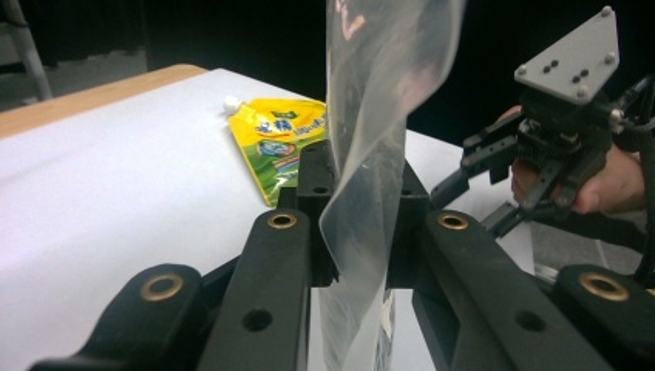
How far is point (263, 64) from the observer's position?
32.97 inches

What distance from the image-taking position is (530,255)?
1.037ft

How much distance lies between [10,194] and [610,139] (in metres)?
0.468

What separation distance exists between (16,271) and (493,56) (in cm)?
68.4

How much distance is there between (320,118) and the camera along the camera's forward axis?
1.375 ft

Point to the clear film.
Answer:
[363, 155]

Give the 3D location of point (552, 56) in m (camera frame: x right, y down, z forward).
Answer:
(0.164, -0.094, 0.243)

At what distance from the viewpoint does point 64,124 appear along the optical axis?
0.365 m

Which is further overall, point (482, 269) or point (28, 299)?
point (28, 299)

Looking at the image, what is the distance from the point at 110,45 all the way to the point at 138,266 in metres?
2.541

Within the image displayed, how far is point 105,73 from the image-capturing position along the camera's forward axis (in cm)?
207.1

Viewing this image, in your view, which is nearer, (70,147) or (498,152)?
(498,152)

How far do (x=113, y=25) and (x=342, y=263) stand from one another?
2.708 meters

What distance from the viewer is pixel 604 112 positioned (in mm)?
230

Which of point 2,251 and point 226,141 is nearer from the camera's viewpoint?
point 2,251

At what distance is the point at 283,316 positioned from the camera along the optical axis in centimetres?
5.3

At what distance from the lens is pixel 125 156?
33.6 cm

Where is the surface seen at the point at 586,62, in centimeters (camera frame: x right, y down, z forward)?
(17.6, -8.4, 22.6)
